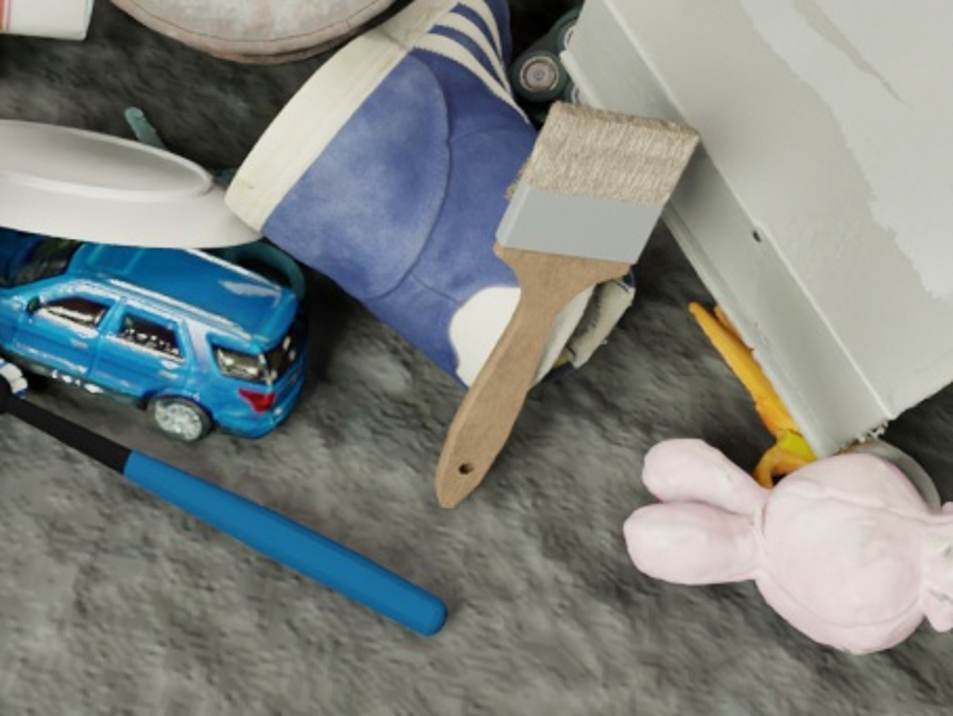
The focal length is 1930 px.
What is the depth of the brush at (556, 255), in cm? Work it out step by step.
Opposite edges: (630, 115), (437, 500)
True size across the view ≈ 12.3 cm
Size in the image = √((630 − 437)² + (500 − 115)²) = 431 px
Depth = focal length × true size / size in the image = 1930 × 12.3 / 431 = 55.1 cm
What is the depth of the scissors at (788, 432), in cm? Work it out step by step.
Opposite edges: (688, 306), (943, 502)
True size across the view ≈ 11.0 cm
Size in the image = √((943 − 688)² + (502 − 306)²) = 322 px
Depth = focal length × true size / size in the image = 1930 × 11.0 / 322 = 65.9 cm
